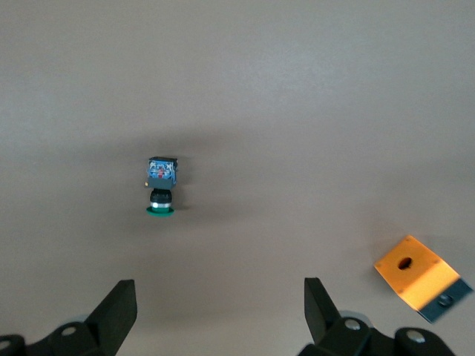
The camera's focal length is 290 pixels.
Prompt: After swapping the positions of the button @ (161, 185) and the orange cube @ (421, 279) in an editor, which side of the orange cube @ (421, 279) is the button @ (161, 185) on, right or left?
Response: Right.

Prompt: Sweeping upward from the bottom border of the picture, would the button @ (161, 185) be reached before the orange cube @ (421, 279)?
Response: No.

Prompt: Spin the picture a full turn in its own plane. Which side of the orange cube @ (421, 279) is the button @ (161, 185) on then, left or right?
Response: Left.

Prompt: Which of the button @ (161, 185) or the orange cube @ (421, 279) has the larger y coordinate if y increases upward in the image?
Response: The button.

